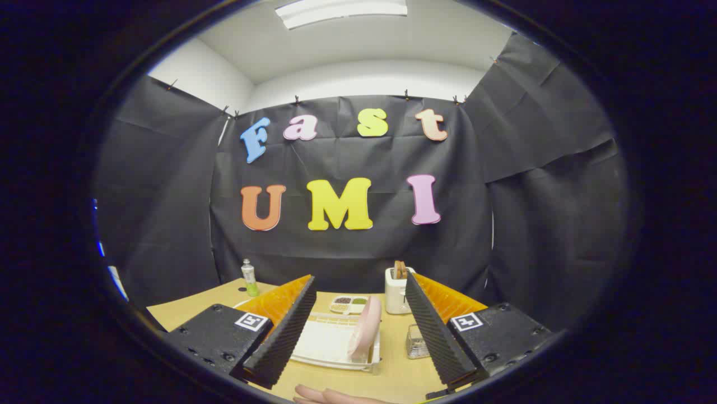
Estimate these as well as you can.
**Question:** Point (493, 297) or the white toaster at (396, 289): which one is farther away from the camera?
A. the white toaster at (396, 289)
B. point (493, 297)
**Answer:** B

**Question:** Point (505, 281) or point (298, 106): which one is farther away from the camera?
A. point (505, 281)
B. point (298, 106)
**Answer:** B

**Question:** The green-white bottle at (249, 278) or point (456, 154): which one is farther away from the camera?
A. the green-white bottle at (249, 278)
B. point (456, 154)
**Answer:** B

